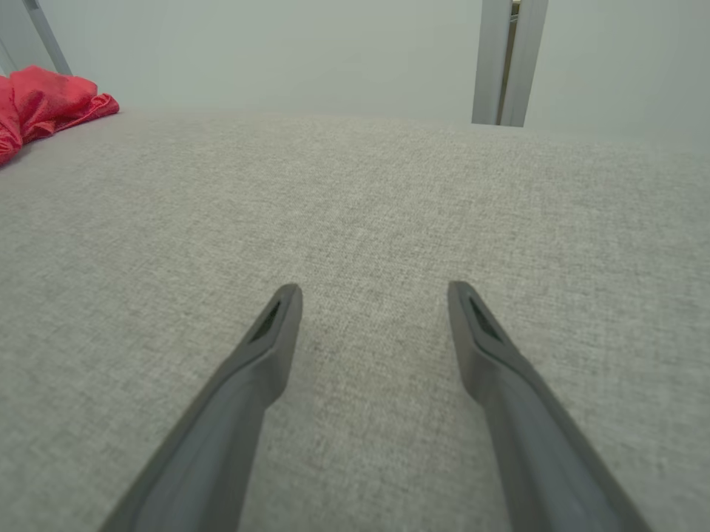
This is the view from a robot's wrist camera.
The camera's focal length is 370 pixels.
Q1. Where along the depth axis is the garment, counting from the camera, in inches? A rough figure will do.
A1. 12

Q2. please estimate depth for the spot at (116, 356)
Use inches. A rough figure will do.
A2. 4

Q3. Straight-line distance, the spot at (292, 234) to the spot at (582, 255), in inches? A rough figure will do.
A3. 4

